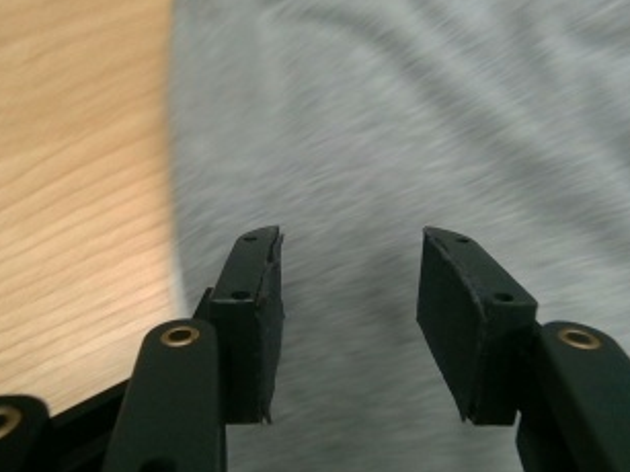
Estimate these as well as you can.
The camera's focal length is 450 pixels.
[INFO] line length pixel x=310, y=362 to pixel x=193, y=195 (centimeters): 6.2
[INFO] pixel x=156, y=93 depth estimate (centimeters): 16.4
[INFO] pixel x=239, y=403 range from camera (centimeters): 7.5
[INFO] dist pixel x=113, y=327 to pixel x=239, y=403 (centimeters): 6.5
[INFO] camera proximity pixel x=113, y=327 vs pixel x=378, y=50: pixel x=113, y=327
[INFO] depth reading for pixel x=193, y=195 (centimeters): 13.8
